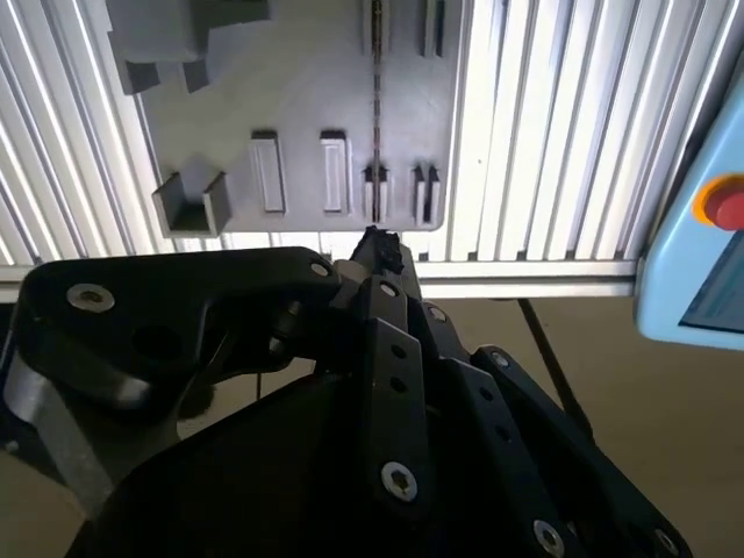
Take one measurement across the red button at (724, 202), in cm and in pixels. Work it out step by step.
True size ≈ 2.8 cm
Edge pixels: (724, 186), (724, 229)
Size in the image = 229 − 186 = 43 px
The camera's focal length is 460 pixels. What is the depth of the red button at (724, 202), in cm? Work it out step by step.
Distance from the camera = focal length × true size / size in the image = 460 × 2.8 / 43 = 30.0 cm
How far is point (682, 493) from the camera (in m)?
1.279
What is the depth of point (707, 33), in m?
0.286
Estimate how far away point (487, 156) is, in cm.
33.0
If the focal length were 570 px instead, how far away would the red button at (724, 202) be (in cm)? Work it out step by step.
Distance from the camera = focal length × true size / size in the image = 570 × 2.8 / 43 = 37.1 cm
